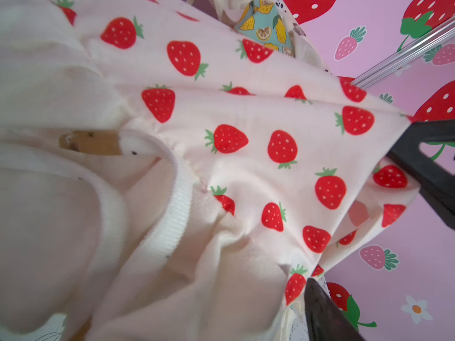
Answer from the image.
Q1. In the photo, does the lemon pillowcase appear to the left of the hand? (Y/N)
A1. N.

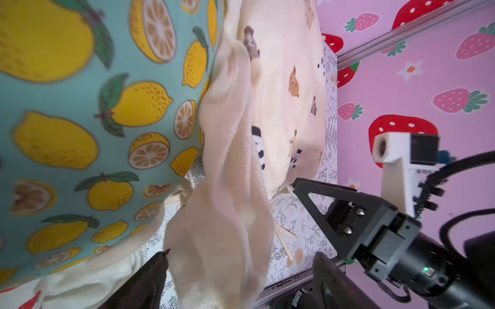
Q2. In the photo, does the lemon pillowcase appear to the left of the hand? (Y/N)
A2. Y.

